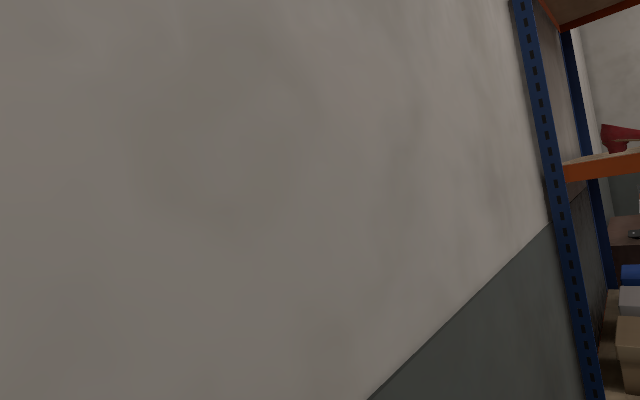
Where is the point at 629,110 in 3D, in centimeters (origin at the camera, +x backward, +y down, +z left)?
(-256.9, -62.3, -215.4)

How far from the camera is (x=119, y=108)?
0.171 metres

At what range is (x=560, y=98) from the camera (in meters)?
1.361

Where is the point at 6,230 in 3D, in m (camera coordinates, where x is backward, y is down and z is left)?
(-0.135, 0.011, 0.115)

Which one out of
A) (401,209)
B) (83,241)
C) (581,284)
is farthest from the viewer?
(581,284)

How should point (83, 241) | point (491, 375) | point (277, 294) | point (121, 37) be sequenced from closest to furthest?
point (83, 241)
point (121, 37)
point (277, 294)
point (491, 375)

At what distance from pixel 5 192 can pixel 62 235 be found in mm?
24

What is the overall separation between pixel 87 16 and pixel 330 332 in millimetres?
227

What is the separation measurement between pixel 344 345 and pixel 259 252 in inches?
4.01

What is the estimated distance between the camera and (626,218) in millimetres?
2152

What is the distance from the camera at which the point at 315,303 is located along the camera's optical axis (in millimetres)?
250

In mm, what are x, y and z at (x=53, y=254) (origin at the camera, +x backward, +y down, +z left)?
(-145, 21, 104)

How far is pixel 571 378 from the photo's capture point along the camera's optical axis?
806mm

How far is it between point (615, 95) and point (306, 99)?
10.524 ft

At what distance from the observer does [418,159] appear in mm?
399

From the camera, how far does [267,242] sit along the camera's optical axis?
0.226 metres

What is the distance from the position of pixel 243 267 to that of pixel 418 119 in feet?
0.937

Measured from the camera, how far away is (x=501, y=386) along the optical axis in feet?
1.574

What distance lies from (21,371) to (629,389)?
3.883 feet

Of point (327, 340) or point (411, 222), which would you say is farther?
point (411, 222)

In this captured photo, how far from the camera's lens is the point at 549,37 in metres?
1.370

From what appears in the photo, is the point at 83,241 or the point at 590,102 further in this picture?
the point at 590,102

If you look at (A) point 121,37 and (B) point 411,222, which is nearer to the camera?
(A) point 121,37
